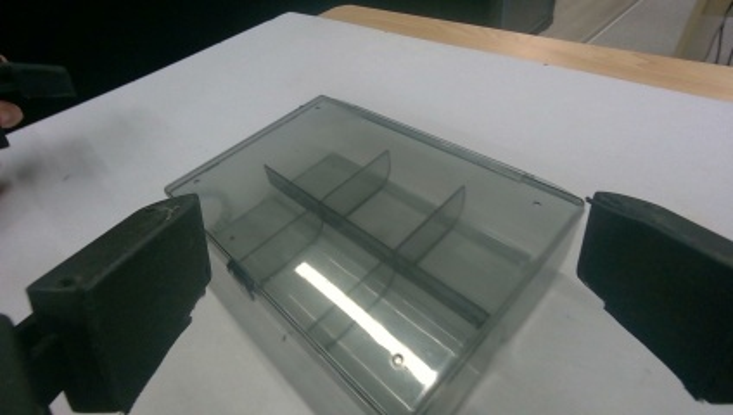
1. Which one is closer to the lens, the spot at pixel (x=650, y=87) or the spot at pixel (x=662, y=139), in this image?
The spot at pixel (x=662, y=139)
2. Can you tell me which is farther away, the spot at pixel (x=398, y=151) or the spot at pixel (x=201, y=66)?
The spot at pixel (x=201, y=66)
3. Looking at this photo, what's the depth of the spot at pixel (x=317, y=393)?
168mm
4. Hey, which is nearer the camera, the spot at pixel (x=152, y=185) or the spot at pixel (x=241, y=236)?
The spot at pixel (x=241, y=236)
